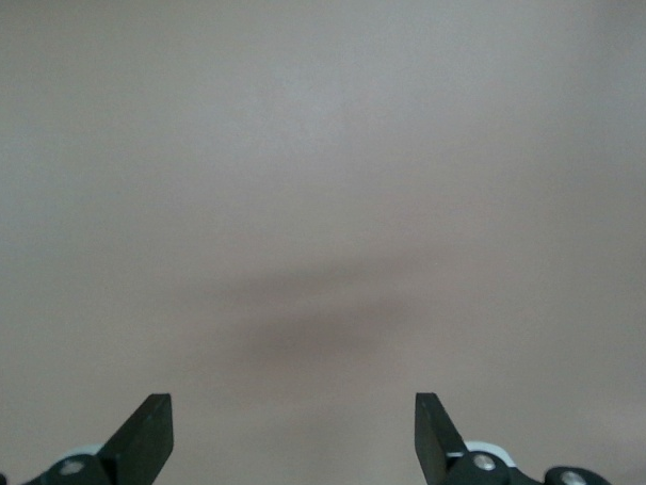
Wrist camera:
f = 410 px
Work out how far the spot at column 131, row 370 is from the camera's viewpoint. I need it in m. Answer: 0.593m
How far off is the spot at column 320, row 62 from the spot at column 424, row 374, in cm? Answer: 45.8cm
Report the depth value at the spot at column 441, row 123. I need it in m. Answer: 0.548m
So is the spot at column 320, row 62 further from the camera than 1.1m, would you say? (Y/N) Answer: N
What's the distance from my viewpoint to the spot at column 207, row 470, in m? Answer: 0.620m
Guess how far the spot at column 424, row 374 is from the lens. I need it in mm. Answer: 603mm
